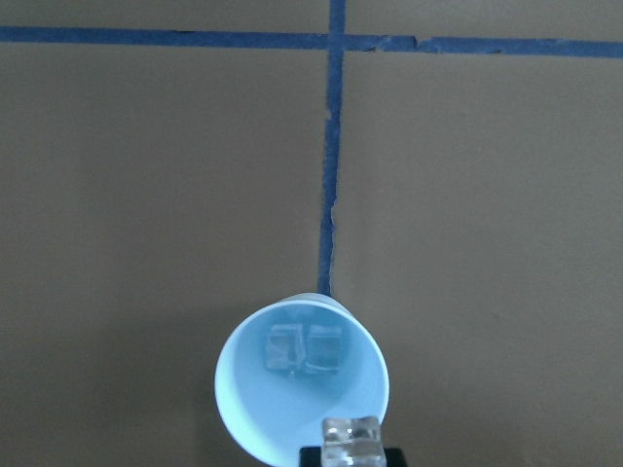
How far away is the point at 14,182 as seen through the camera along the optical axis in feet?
0.936

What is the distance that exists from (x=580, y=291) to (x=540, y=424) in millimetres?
86

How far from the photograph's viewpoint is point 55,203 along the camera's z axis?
0.285m

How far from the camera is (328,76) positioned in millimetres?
276

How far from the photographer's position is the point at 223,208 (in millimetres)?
281

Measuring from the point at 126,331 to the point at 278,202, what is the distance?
0.127 m

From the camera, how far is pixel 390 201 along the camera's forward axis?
0.277 meters

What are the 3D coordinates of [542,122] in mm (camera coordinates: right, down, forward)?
(139, -67, 272)

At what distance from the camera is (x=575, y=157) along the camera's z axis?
10.69 inches

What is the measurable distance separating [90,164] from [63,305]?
0.300 ft

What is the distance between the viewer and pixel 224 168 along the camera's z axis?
0.918 ft

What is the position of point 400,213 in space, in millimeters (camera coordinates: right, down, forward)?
(54, -11, 277)

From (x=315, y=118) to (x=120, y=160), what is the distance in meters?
0.125

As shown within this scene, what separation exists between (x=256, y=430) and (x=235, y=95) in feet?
0.628

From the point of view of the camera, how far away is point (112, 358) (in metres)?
0.287

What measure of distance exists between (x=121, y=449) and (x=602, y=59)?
385 mm

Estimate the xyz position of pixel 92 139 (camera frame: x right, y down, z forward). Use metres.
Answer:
(-0.138, -0.058, 0.282)

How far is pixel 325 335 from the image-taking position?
0.274m
